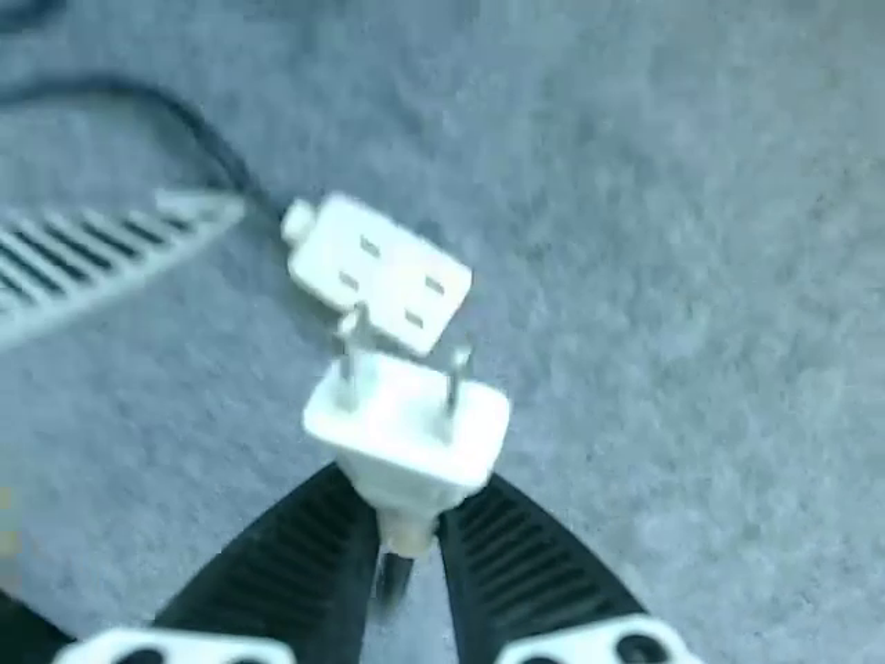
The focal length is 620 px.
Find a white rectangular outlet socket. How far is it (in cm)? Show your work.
Pixel: (380, 277)
Opposite edges: (285, 217), (451, 317)
Apparent size = √((451 - 285)² + (317 - 217)²) = 194 px
True size ≈ 6.0 cm
Depth = focal length · true size / apparent size = 620 · 6.0 / 194 = 19.2 cm
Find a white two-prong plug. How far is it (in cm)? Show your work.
Pixel: (408, 430)
Opposite edges: (304, 412), (481, 486)
Apparent size = √((481 - 304)² + (486 - 412)²) = 192 px
True size ≈ 3.0 cm
Depth = focal length · true size / apparent size = 620 · 3.0 / 192 = 9.7 cm
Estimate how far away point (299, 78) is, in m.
0.190
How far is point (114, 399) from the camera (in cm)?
20.8
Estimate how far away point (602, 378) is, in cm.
21.0
